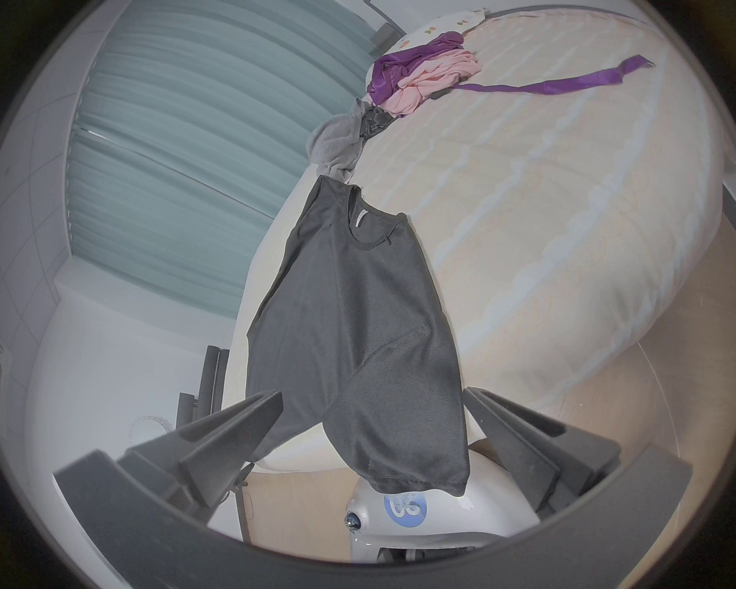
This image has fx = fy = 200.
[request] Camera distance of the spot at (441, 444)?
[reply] Approx. 11.8 cm.
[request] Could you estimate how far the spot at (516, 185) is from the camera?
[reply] Approx. 13.5 cm.
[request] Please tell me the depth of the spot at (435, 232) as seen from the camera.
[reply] Approx. 19.1 cm.
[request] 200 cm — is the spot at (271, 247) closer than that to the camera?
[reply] Yes.
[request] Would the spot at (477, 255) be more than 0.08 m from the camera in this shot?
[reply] Yes.
